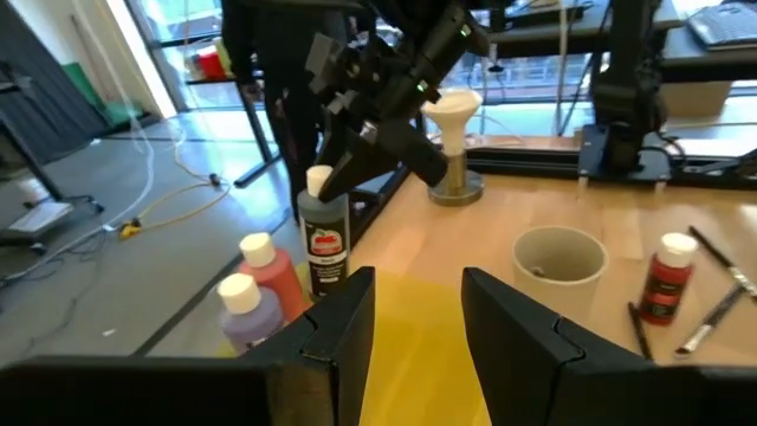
the white cap at (238, 288) span across (meters) ... 0.027
depth to the white cap at (238, 288) (meters) ... 0.299
camera-to-red-labelled bottle at (671, 268) distance (meters) ... 0.355
